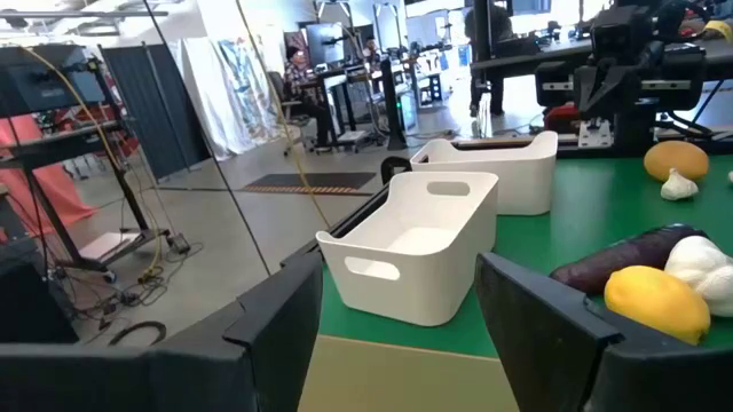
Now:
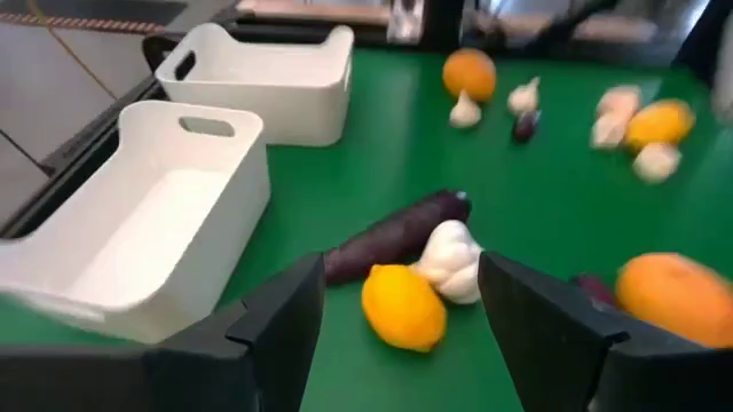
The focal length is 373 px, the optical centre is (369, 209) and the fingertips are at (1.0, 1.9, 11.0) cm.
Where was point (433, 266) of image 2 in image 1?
[684, 267]
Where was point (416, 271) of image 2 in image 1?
[665, 274]
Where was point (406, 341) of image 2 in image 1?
[666, 321]
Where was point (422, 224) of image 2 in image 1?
[657, 246]
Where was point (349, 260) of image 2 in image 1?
[586, 272]
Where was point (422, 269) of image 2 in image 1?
[670, 273]
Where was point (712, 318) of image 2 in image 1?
out of view
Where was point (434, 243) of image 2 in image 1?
[680, 250]
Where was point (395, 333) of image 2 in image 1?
[653, 313]
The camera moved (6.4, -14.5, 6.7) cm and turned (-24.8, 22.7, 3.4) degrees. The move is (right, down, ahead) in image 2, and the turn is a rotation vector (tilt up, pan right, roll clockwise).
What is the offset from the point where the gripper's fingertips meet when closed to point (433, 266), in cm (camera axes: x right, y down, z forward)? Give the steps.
Match in image 1: (684, 267)
Lens distortion: small
Corrected for the turn = (684, 267) rotated by (24.8, -22.7, -3.4) degrees = (489, 93)
Parallax in y = 93 - 266 = -173 px
Pixels from centre = 93 - 209 = -116 px
Depth = (focal length * move down - pixels from centre * move ahead) / parallax = (373 * (-14.5) - (-116) * 6.7) / (-173) = (-5408.5 - (-777.2)) / (-173) = -4631.3 / (-173) = 26.8 cm
Right of the camera = (x - centre x) * depth / focal length = (433 - 369) * 26.8 / 373 = 4.6 cm
Down from the camera = (y - centre y) * depth / focal length = (266 - 209) * 26.8 / 373 = 4.1 cm
Offset = (right, down, depth) - fingertips = (4.6, 4.1, 26.8) - (1.0, 1.9, 11.0) = (3.6, 2.2, 15.8) cm
Is that point where the fingertips would close? no
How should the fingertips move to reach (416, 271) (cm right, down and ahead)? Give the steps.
Match in image 1: (665, 274)
Lens distortion: small
Corrected for the turn = (665, 274) rotated by (24.8, -22.7, -3.4) degrees = (476, 100)
Parallax in y = 100 - 271 = -171 px
Pixels from centre = 100 - 209 = -109 px
Depth = (focal length * move down - pixels from centre * move ahead) / parallax = (373 * (-14.5) - (-109) * 6.7) / (-171) = (-5408.5 - (-730.3)) / (-171) = -4678.2 / (-171) = 27.4 cm
Right of the camera = (x - centre x) * depth / focal length = (416 - 369) * 27.4 / 373 = 3.5 cm
Down from the camera = (y - centre y) * depth / focal length = (271 - 209) * 27.4 / 373 = 4.6 cm
Offset = (right, down, depth) - fingertips = (3.5, 4.6, 27.4) - (1.0, 1.9, 11.0) = (2.5, 2.7, 16.4) cm
Is that point where the fingertips would close? no
